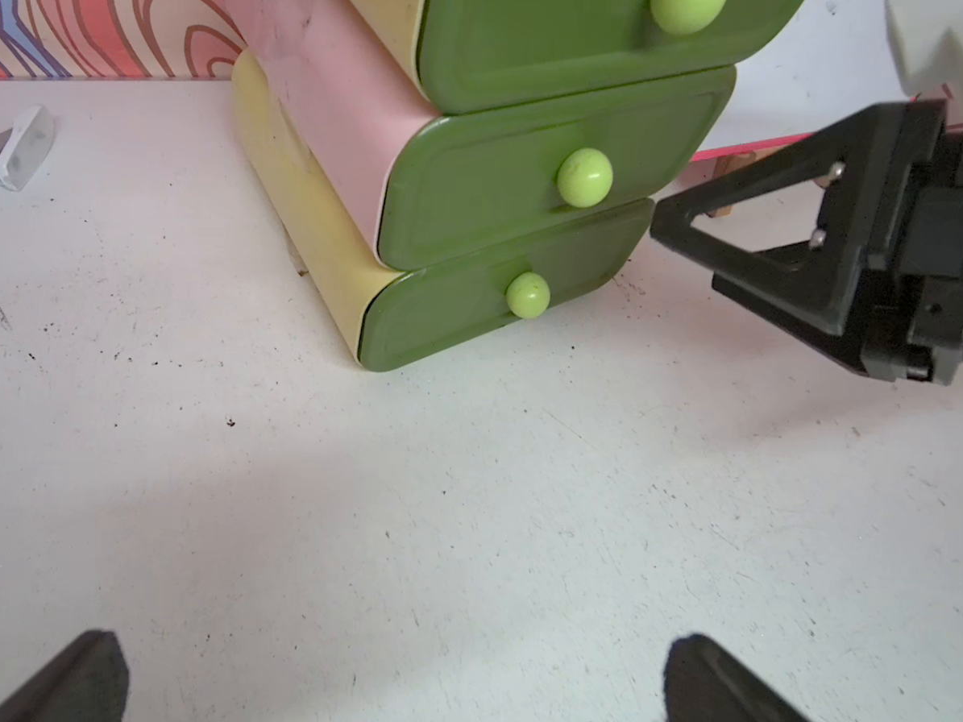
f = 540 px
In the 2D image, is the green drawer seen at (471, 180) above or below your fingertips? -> above
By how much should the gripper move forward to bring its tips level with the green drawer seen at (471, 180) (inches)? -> 6 inches
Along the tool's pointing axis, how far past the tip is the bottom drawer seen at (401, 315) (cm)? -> 19 centimeters
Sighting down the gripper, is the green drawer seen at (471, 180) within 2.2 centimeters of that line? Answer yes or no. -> no
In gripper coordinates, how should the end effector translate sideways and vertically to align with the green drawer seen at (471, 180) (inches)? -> right by 1 inch, up by 2 inches
